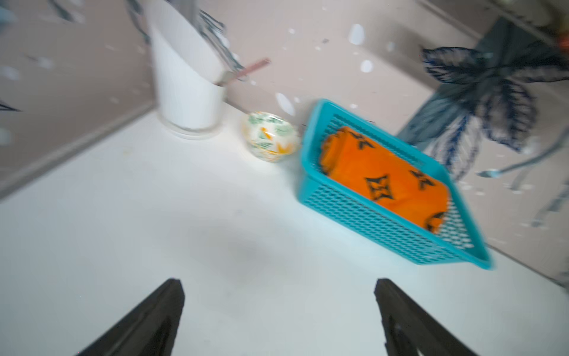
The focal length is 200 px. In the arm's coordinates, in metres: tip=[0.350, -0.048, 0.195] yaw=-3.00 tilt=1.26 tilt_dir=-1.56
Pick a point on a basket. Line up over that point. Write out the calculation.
Basket: at (369, 227)
Going straight down, the gripper lands at: (218, 340)
Gap right in the image ≈ 0.229 m
Gap up in the image ≈ 0.156 m
Image right, in the arm's axes = (cos(yaw), sin(yaw)) = (cos(-3.00), sin(-3.00)) = (-0.990, -0.141)
Image up, in the arm's axes = (-sin(yaw), cos(yaw)) = (0.141, -0.990)
Move = gap right × image right + gap up × image up = 0.229 × (-0.990, -0.141) + 0.156 × (0.141, -0.990) = (-0.205, -0.187) m
Goal = tip + move = (0.350, -0.048) + (-0.205, -0.187) = (0.145, -0.235) m
Length of the move = √((-0.205)² + (-0.187)²) = 0.277 m
Lined up before moving (within 0.02 m)? 0.277 ≥ 0.02, so no
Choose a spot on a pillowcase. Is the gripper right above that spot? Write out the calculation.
Pillowcase: at (384, 176)
Going straight down, the gripper lands at: (218, 340)
Gap right in the image ≈ 0.263 m
Gap up in the image ≈ 0.247 m
Image right, in the arm's axes = (cos(yaw), sin(yaw)) = (cos(-3.00), sin(-3.00)) = (-0.990, -0.141)
Image up, in the arm's axes = (-sin(yaw), cos(yaw)) = (0.141, -0.990)
Move = gap right × image right + gap up × image up = 0.263 × (-0.990, -0.141) + 0.247 × (0.141, -0.990) = (-0.226, -0.282) m
Goal = tip + move = (0.350, -0.048) + (-0.226, -0.282) = (0.124, -0.330) m
Length of the move = √((-0.226)² + (-0.282)²) = 0.361 m
Lined up (within 0.02 m)? 0.361 ≥ 0.02, so no
